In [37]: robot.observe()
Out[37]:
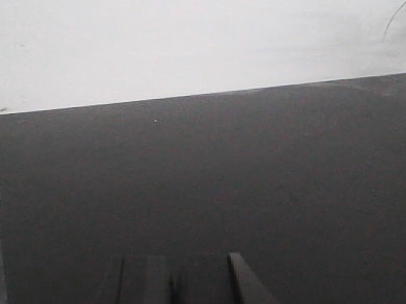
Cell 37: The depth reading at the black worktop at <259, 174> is 60 centimetres.
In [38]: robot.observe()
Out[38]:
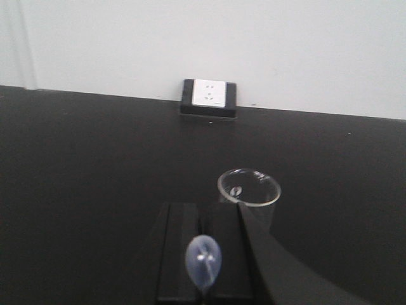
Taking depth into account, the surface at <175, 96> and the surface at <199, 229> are 79 centimetres apart.
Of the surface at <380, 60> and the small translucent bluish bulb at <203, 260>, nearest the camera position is the small translucent bluish bulb at <203, 260>.
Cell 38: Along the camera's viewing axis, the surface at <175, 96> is 87 centimetres out.
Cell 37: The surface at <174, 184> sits 56 centimetres from the camera.
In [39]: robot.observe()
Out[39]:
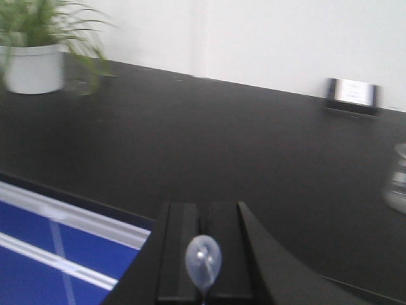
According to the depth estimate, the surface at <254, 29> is 99 centimetres from the camera.
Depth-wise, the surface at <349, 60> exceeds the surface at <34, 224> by 33 centimetres.
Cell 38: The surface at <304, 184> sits 57 centimetres from the camera.
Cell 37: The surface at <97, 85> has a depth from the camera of 88 centimetres.
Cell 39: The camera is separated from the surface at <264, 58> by 102 centimetres.
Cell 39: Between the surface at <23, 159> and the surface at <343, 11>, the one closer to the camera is the surface at <23, 159>.
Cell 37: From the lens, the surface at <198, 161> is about 62 centimetres away.
